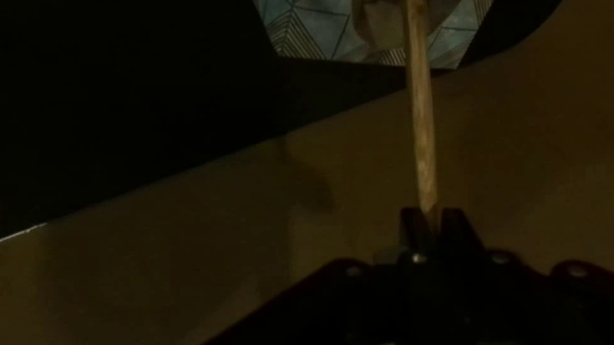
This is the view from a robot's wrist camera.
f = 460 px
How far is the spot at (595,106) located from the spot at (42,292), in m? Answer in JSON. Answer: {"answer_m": 0.505}
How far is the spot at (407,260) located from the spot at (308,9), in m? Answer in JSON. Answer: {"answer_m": 0.129}
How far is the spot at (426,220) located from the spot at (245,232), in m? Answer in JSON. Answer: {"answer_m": 0.267}
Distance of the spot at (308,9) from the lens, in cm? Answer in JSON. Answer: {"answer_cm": 20.8}
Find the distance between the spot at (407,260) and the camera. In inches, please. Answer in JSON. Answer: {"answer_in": 4.9}
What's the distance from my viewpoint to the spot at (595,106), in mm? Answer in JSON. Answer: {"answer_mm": 399}
